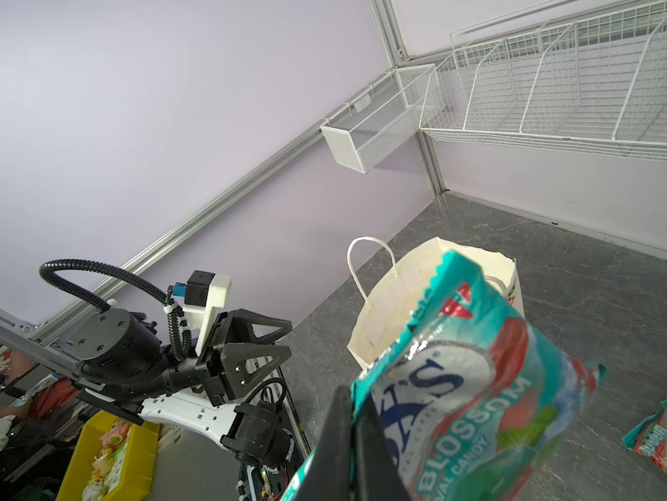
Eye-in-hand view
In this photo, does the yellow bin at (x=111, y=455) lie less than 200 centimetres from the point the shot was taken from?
Yes
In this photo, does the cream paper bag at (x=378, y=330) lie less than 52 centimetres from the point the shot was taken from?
Yes
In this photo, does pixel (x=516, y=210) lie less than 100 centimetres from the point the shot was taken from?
Yes
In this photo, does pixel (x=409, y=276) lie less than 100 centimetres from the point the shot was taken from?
Yes
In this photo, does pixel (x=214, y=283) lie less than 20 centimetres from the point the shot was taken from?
No
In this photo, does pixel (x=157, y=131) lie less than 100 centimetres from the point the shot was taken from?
Yes
